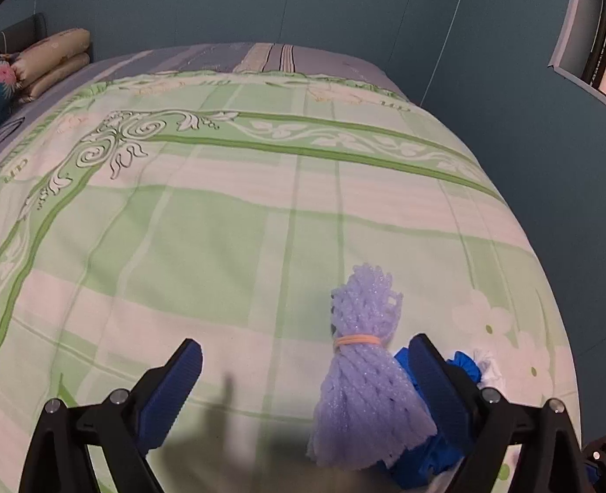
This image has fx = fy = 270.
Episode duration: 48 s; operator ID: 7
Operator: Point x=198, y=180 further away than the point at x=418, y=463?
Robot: yep
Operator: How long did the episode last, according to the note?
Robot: 48 s
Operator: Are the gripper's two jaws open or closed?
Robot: Open
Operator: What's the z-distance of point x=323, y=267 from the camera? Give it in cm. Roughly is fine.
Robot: 20 cm
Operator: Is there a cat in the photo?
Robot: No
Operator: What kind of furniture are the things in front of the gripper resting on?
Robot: A bed
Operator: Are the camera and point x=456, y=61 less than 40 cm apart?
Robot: nope
